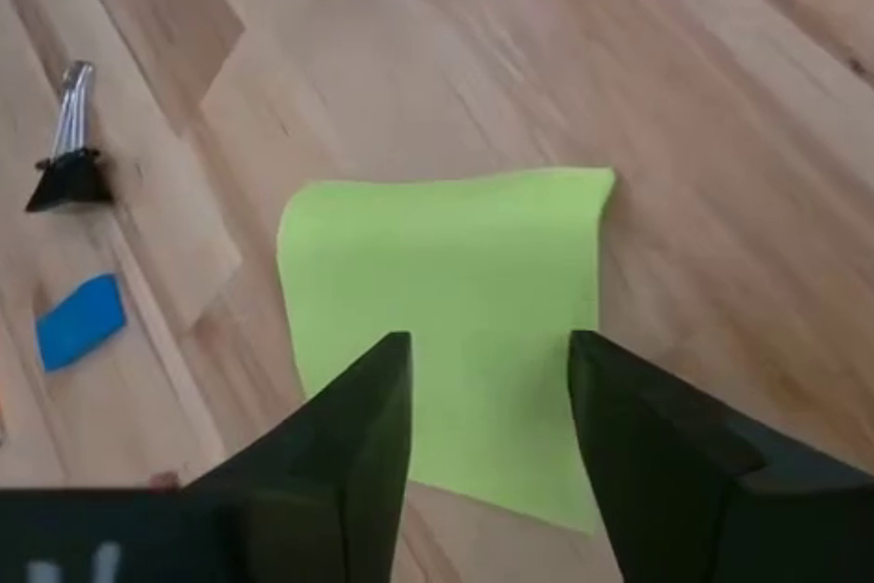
Suppose the binder clip and a cup placed at the exact middle of the image trade positions. Which way does the cup travel, left or right?
Left.

Would packing the binder clip away shrink the tally of items right of the gripper in the camera's view?
No.

If fog creeps into the image from the top edge, which of the binder clip or the small blue block located at x=86, y=316 is swallowed first?
The binder clip.

Reading the photo as a north-up map, which of the binder clip or the small blue block located at x=86, y=316 would you reach first when walking in from its southern edge?
The small blue block.

